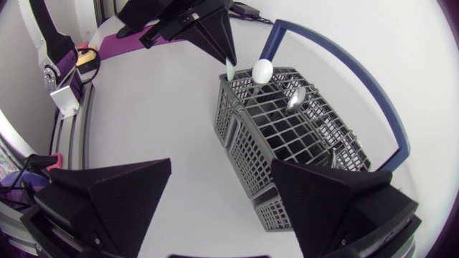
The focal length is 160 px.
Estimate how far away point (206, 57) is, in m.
0.462
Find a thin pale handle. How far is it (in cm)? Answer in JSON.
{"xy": [229, 70], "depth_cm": 19.9}
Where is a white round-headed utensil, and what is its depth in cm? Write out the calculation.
Position in the image: (262, 70)
Opposite edges: (262, 59), (262, 84)
Apparent span = 84 − 59 = 25 px
Physical span ≈ 3.3 cm
Depth = focal length × physical span ÷ apparent span = 160 × 3.3 ÷ 25 = 21.1 cm
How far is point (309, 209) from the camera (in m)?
0.058
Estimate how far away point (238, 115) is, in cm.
19.0
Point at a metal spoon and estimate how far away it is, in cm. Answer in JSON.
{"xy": [295, 97], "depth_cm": 16.7}
